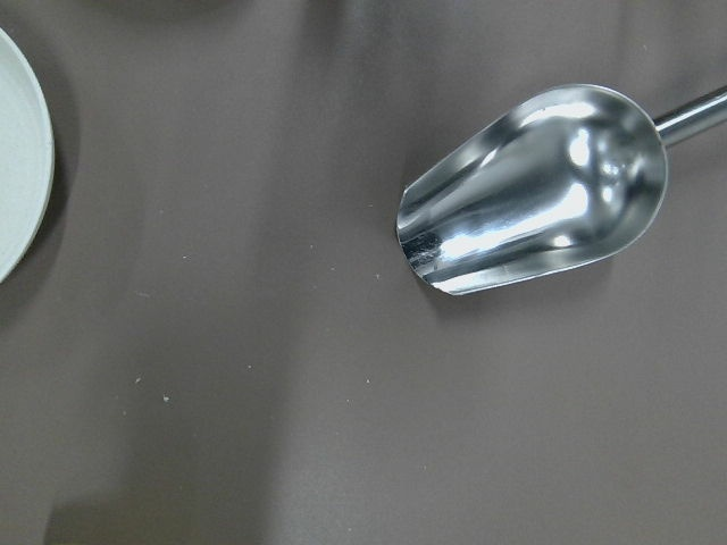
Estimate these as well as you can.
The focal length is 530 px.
The spot at column 18, row 430 sits 297 mm from the camera.
The distance between the lens and the spot at column 442, row 266 is 302 mm.
The estimated distance from the spot at column 165, row 122 to the spot at column 384, row 232 is 145 mm.
The depth of the spot at column 384, row 232 is 313 mm.
In the real scene, the spot at column 302, row 283 and the spot at column 18, row 430 are separated by 181 mm, point to point.
